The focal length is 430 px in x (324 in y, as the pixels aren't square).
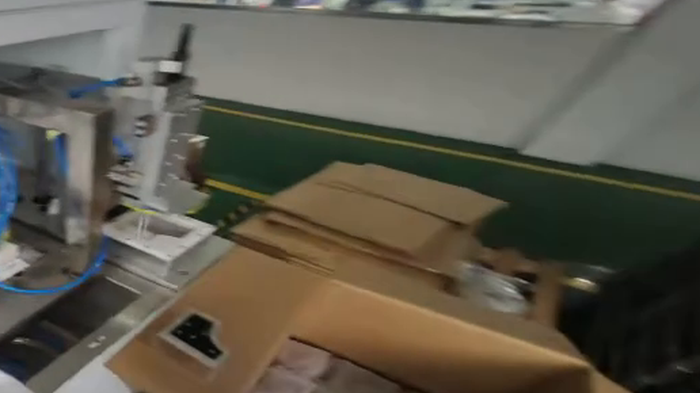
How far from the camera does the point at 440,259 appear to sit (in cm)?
256.6

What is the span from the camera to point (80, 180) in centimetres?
49.8

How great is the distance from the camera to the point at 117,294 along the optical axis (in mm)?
708

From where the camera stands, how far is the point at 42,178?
2.670 ft

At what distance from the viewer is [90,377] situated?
480 mm

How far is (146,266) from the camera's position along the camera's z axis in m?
0.730

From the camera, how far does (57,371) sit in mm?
465

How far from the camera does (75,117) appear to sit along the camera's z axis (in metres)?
0.445

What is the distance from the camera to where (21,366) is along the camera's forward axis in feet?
1.965
